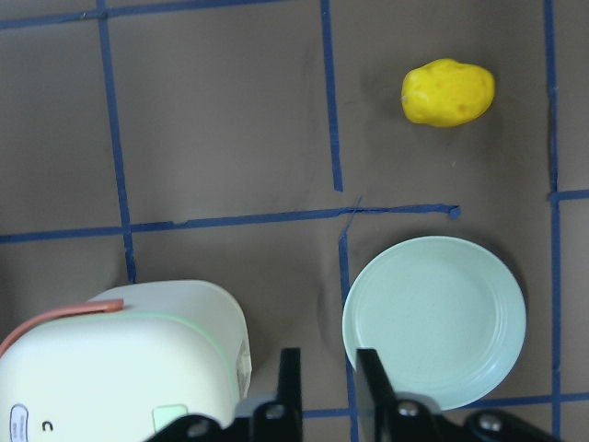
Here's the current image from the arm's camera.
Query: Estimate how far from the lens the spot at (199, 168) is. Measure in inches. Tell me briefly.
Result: In camera coordinates, the spot at (199, 168) has a depth of 18.7 inches.
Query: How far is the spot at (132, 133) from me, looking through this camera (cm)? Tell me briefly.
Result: The spot at (132, 133) has a depth from the camera of 47.3 centimetres.
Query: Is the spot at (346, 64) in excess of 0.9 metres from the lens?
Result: No
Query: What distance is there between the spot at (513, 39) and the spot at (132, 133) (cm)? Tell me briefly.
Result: The real-world distance between the spot at (513, 39) and the spot at (132, 133) is approximately 42.6 centimetres.
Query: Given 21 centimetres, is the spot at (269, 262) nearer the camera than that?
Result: No
